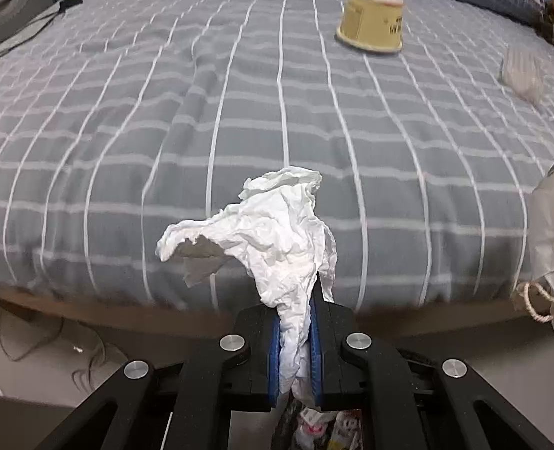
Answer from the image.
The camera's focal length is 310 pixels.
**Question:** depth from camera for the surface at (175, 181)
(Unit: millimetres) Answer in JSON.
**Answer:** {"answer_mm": 193}

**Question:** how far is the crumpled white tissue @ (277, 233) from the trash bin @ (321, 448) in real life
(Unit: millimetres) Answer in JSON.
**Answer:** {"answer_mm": 568}

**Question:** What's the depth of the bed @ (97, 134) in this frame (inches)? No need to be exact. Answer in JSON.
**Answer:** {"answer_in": 9}

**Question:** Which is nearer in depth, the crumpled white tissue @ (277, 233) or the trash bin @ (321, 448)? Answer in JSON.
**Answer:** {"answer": "crumpled white tissue"}

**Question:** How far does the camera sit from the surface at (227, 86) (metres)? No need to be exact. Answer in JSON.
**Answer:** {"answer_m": 0.25}

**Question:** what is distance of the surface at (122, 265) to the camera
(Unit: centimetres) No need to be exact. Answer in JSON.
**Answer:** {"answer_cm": 19}

